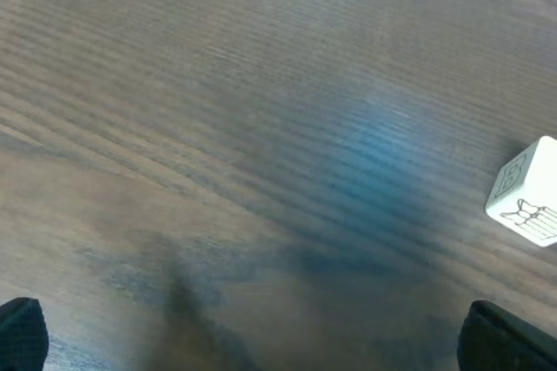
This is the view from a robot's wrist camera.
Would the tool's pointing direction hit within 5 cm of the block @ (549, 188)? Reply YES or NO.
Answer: NO.
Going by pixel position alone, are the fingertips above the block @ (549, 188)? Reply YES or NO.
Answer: NO.
